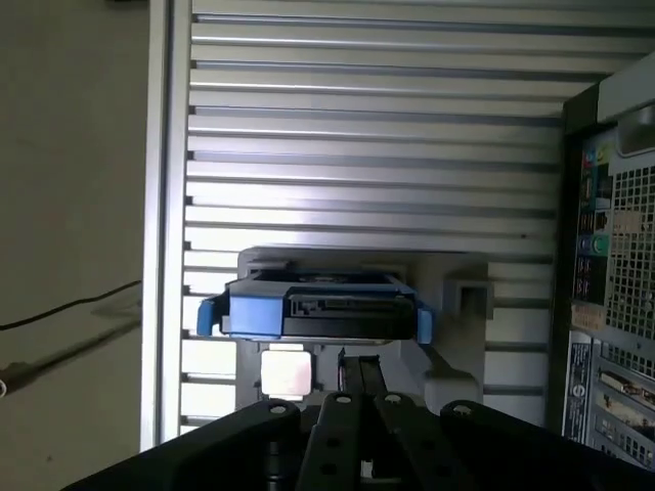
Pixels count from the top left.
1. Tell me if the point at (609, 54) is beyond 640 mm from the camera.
No
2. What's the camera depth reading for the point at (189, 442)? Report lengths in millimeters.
Close to 86 mm.
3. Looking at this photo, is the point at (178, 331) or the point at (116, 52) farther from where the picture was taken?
The point at (116, 52) is more distant.
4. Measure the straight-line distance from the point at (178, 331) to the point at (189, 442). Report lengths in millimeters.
Somewhere around 294 mm.
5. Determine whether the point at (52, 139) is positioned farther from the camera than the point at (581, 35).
Yes
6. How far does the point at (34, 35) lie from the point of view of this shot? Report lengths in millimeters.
Roughly 1160 mm from the viewpoint.
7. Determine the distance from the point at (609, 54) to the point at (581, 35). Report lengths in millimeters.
approx 29 mm
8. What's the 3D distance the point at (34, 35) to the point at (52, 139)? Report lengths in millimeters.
Roughly 315 mm.
